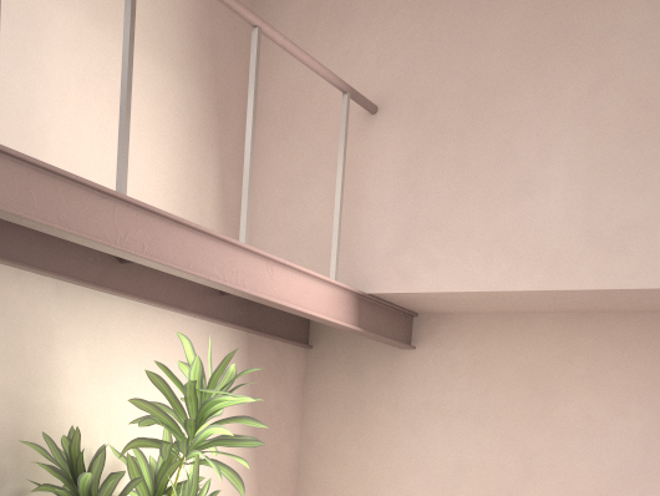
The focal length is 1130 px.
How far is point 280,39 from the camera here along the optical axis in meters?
5.57

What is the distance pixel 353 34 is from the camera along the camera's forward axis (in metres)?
6.62

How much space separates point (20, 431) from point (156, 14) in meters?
2.29

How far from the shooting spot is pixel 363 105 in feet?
20.8

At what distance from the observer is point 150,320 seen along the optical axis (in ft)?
18.9

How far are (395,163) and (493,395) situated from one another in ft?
4.52

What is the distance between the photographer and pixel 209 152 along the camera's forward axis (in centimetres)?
649

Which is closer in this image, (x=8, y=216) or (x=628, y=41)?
(x=8, y=216)

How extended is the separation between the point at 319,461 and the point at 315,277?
163 centimetres

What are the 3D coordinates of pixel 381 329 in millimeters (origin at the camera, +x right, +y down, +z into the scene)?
(289, 445, 6470)

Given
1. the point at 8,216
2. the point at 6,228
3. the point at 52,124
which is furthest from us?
the point at 52,124

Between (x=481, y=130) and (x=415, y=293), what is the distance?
85 cm

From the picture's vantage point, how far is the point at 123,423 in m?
5.51

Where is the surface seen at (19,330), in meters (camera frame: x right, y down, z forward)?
(-1.33, 0.34, 4.93)

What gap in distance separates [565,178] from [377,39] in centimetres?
133

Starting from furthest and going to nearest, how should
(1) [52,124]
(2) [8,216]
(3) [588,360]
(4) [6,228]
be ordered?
(3) [588,360], (1) [52,124], (4) [6,228], (2) [8,216]

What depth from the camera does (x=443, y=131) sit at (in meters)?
6.25

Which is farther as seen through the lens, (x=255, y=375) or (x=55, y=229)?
(x=255, y=375)

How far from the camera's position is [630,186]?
5724 mm

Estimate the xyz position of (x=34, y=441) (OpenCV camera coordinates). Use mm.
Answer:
(-1303, 820, 4942)

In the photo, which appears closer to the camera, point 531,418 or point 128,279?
point 128,279

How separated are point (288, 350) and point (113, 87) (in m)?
1.92

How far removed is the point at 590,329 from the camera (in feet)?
20.8
